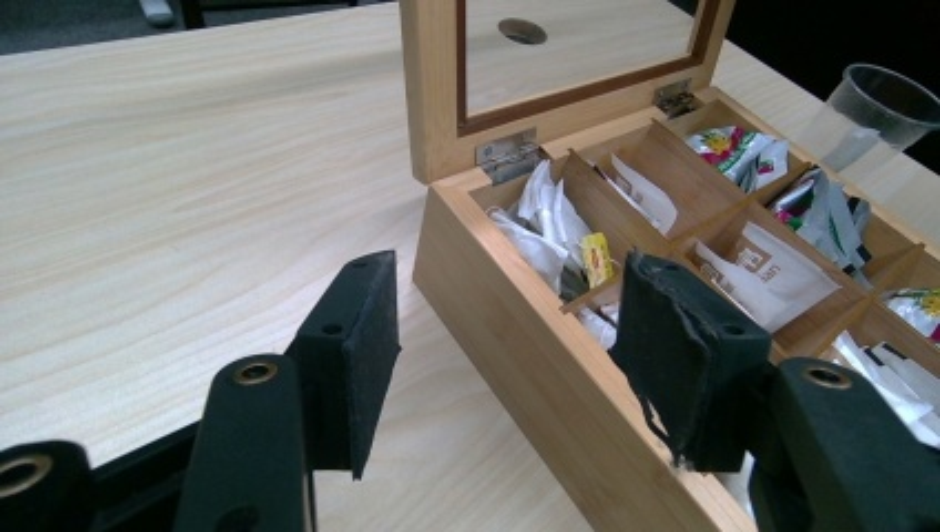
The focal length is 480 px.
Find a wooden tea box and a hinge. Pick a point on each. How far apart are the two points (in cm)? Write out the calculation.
Wooden tea box: pixel (573, 89), depth ≈ 25.0 cm
Hinge: pixel (506, 156), depth ≈ 23.3 cm
Difference in the image plane ≈ 5.3 cm
Depth difference = 25.0 − 23.3 = 1.7 cm
Total distance = √(difference in the image plane² + depth difference²) = √(5.3² + 1.7²) = 5.6 cm
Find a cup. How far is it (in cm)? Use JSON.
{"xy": [879, 111], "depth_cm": 31.0}
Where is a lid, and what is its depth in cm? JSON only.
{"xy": [524, 65], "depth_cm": 43.2}
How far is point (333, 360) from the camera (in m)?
0.069
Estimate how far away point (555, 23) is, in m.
0.495
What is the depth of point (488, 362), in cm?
22.9
